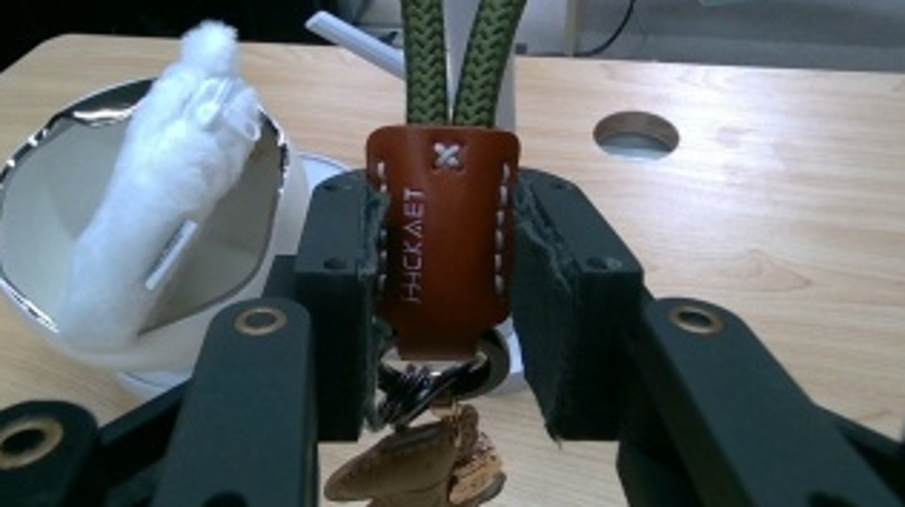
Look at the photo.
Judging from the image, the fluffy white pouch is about 0.123 m long.
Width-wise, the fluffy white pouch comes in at 0.034 m.
